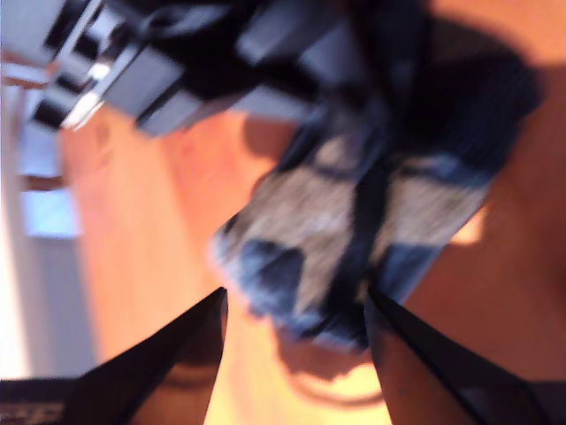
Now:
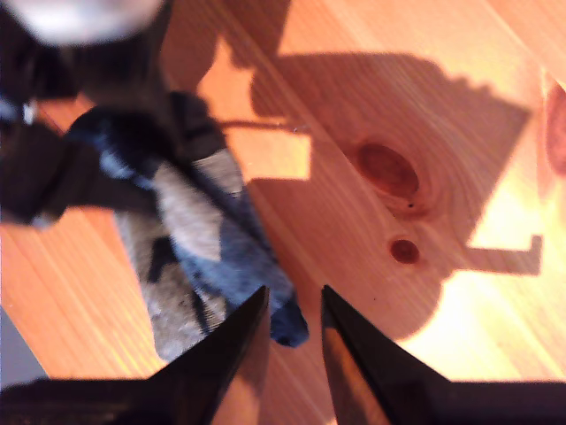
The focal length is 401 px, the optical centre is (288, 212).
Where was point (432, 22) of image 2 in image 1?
out of view
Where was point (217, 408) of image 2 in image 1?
on the gripper
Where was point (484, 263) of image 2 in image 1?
out of view
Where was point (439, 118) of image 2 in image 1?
out of view
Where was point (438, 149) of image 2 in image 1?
out of view
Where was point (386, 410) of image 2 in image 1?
on the gripper
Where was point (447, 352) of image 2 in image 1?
out of view
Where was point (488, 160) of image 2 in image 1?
out of view
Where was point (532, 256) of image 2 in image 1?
out of view
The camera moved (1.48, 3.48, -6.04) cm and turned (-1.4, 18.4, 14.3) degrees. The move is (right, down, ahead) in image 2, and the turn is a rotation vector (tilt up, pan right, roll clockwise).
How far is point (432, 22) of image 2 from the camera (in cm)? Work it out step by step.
Match in image 1: out of view, so can't triangulate
Depth ≈ 19.3 cm
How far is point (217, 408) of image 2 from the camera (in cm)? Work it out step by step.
Match in image 1: it moves with the camera, so can't triangulate
Depth ≈ 7.3 cm
